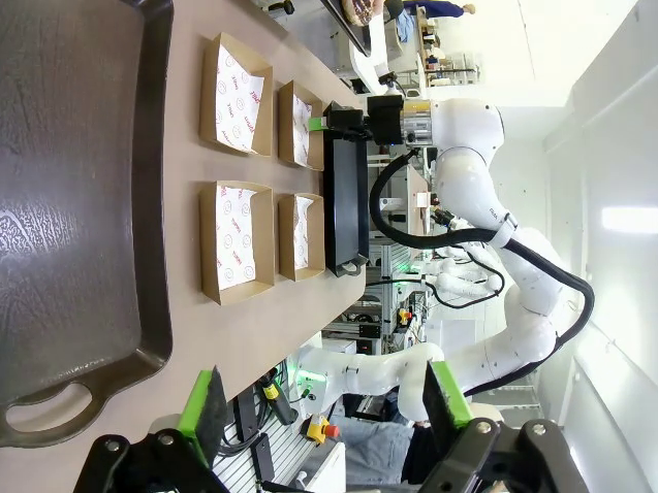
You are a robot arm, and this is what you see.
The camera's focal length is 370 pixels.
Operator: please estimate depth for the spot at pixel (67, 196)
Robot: 25.0 centimetres
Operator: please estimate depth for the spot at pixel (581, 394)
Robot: 281.7 centimetres
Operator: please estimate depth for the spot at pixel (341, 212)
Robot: 88.1 centimetres
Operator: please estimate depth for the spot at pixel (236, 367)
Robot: 48.5 centimetres
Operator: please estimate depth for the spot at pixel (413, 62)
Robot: 365.7 centimetres
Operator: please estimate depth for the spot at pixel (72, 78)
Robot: 24.0 centimetres
